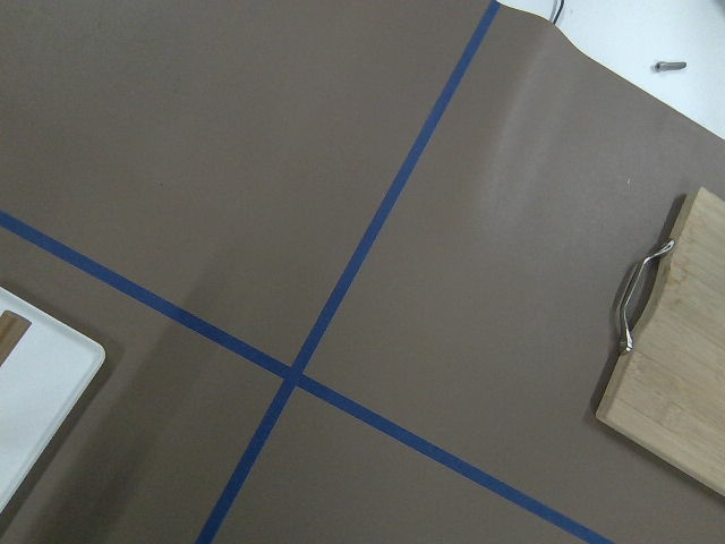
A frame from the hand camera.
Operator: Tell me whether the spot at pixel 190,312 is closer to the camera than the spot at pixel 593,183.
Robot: Yes
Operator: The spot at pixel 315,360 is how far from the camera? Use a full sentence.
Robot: The estimated depth of the spot at pixel 315,360 from the camera is 16.1 in.
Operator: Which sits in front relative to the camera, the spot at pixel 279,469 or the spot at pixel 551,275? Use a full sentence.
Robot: When the spot at pixel 279,469 and the spot at pixel 551,275 are compared by distance to the camera, the closer is the spot at pixel 279,469.
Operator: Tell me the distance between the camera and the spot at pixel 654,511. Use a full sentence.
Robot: The camera is separated from the spot at pixel 654,511 by 17.2 in.
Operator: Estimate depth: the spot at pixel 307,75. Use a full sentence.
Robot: The camera's distance to the spot at pixel 307,75 comes out to 17.8 in.
